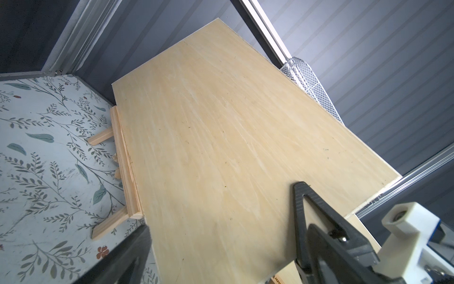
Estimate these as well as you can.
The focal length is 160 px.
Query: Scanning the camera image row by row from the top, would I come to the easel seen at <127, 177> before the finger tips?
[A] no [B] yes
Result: B
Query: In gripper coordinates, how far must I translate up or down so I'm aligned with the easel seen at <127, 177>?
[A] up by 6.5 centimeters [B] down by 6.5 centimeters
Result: B
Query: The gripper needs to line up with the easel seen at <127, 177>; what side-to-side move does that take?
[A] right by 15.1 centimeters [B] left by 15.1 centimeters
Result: B
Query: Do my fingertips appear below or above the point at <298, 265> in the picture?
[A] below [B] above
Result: B
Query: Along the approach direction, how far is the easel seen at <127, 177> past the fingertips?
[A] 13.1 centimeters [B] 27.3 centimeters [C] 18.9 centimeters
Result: A
